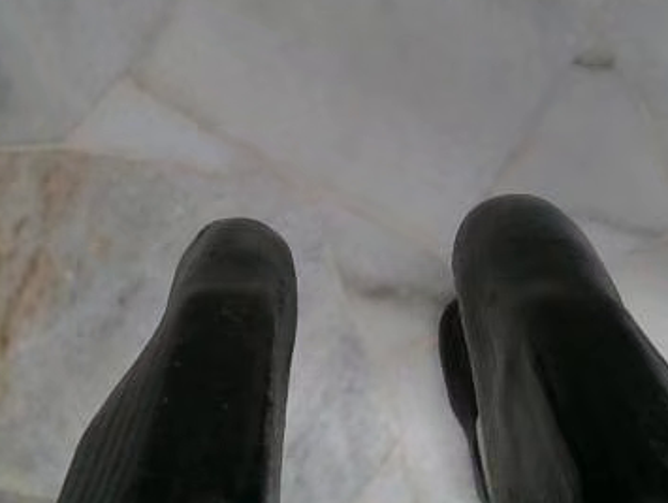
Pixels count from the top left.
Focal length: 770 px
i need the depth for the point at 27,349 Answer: 27.2 inches
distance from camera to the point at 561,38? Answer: 24.4 inches
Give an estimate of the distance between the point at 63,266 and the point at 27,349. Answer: 3.3 inches
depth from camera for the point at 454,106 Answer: 24.9 inches
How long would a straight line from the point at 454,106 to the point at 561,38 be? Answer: 4.0 inches
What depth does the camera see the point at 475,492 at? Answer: 26.2 inches
